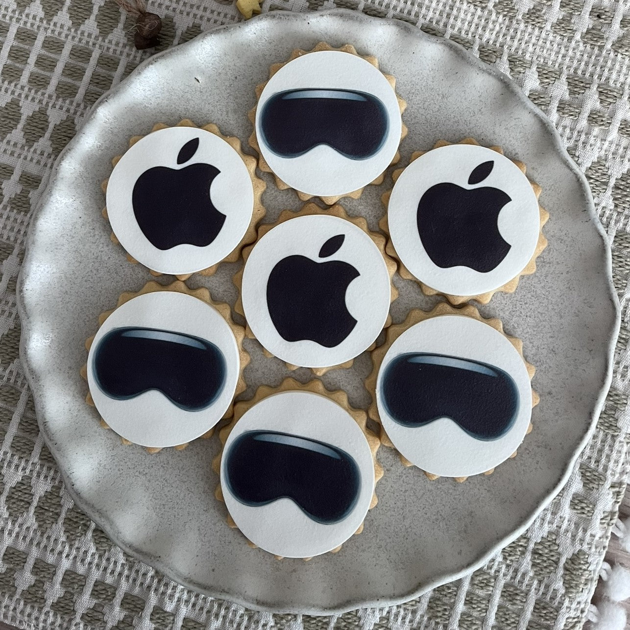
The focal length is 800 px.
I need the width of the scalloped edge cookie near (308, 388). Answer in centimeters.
8.1
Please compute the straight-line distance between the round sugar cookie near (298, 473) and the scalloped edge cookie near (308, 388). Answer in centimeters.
3.8
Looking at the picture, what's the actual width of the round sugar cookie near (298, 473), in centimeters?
7.7
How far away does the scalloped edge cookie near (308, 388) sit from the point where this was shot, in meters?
0.358
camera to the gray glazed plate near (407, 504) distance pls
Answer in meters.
0.355
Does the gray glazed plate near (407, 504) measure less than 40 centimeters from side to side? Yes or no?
Yes.
